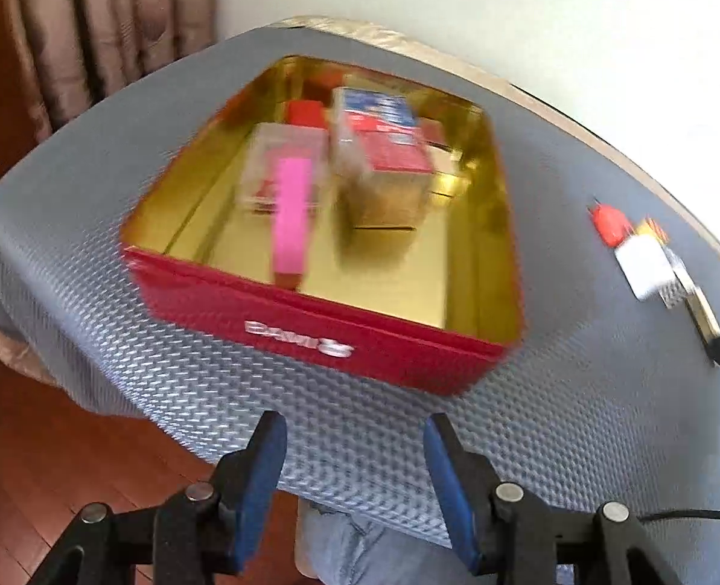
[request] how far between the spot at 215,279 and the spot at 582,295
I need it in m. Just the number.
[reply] 0.262
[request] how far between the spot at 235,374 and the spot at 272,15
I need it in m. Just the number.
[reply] 0.730
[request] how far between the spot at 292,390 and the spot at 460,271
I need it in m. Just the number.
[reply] 0.130
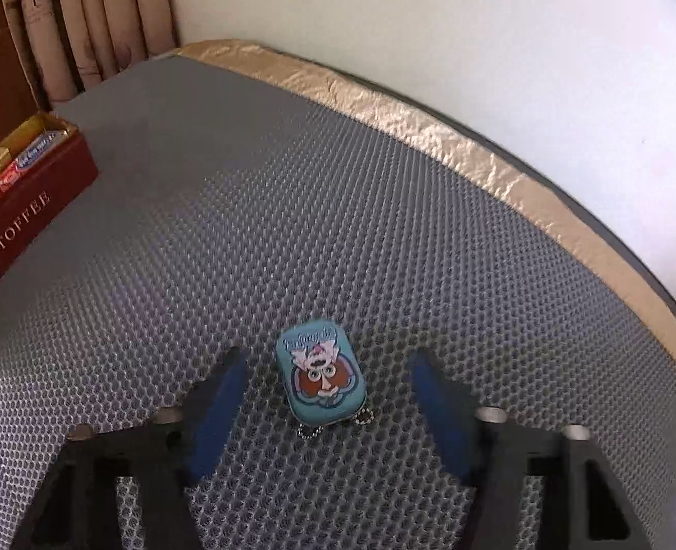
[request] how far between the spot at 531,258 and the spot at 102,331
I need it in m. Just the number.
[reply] 0.266
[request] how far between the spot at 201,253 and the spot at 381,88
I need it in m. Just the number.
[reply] 0.286
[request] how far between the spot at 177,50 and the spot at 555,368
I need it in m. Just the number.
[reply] 0.668
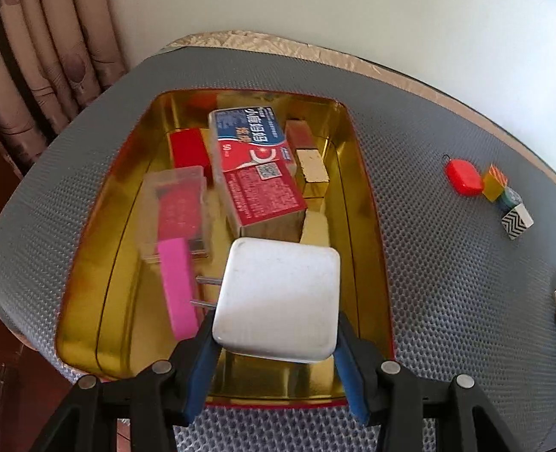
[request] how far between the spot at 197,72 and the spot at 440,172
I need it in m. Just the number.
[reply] 0.377
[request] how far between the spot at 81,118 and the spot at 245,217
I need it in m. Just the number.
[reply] 0.342
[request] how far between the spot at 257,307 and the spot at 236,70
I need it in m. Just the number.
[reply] 0.381
